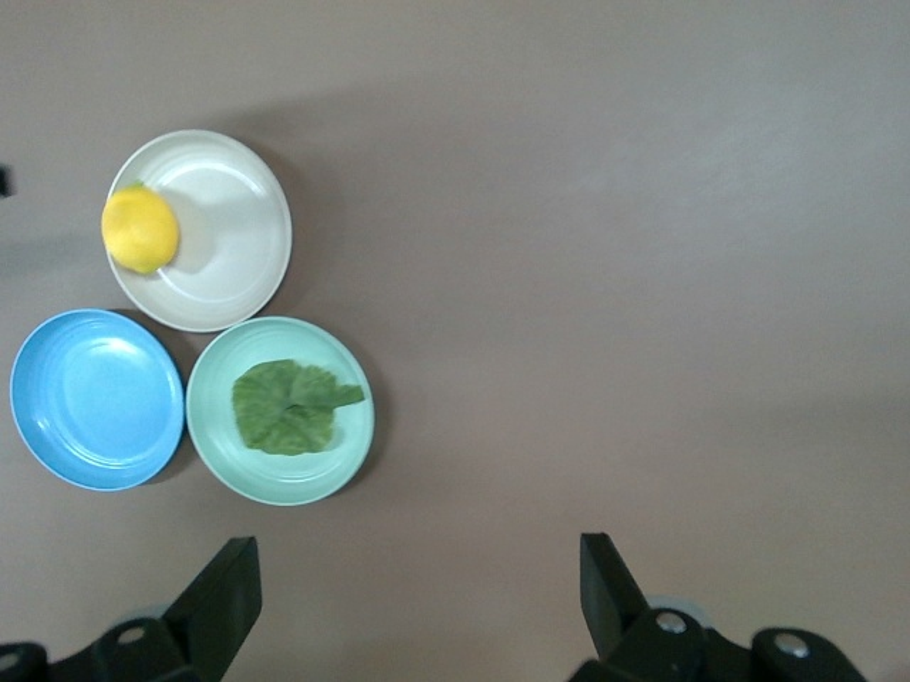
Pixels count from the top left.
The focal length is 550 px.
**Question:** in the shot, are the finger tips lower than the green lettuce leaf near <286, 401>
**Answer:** Yes

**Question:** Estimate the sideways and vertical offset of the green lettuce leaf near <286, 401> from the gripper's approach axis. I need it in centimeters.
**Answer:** Left: 16.2 cm; down: 4.6 cm

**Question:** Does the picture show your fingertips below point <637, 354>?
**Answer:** Yes

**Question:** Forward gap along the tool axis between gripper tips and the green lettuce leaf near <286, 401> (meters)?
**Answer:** 0.399 m

